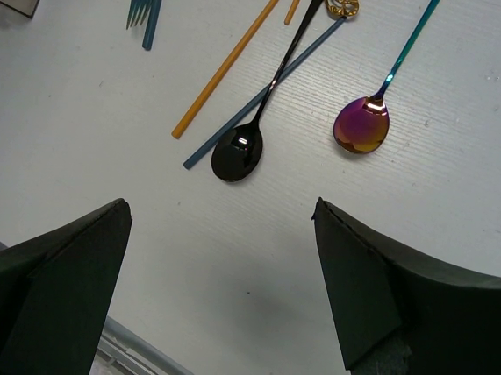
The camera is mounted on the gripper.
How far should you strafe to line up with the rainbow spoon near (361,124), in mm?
100 mm to the right
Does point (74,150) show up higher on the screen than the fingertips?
yes
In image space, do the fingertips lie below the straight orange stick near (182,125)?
yes
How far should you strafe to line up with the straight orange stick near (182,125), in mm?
44 mm to the left
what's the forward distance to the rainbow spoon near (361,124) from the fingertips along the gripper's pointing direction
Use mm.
109 mm
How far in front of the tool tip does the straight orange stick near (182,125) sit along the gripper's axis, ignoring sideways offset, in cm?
14.8 cm
